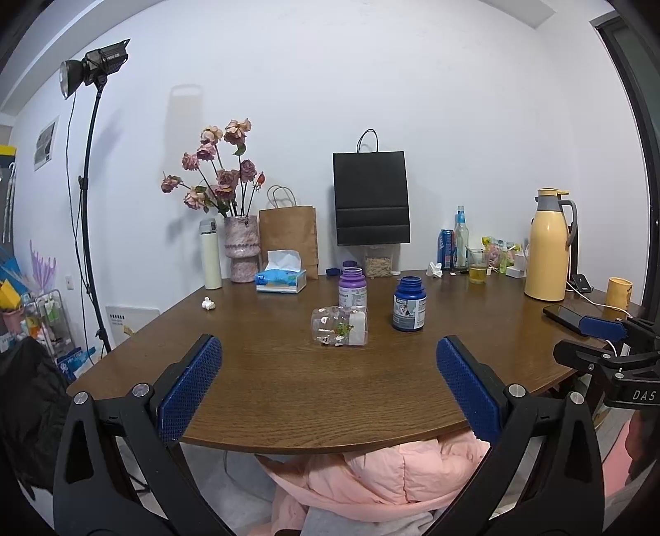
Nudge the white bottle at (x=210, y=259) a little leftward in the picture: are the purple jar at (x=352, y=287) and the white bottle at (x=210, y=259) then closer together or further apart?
Further apart.
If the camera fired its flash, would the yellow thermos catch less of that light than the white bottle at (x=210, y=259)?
No.
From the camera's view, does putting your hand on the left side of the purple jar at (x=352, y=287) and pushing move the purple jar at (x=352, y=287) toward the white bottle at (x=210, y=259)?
No.
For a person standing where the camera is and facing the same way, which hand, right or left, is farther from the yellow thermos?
Left.
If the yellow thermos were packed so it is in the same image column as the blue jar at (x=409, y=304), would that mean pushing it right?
No.
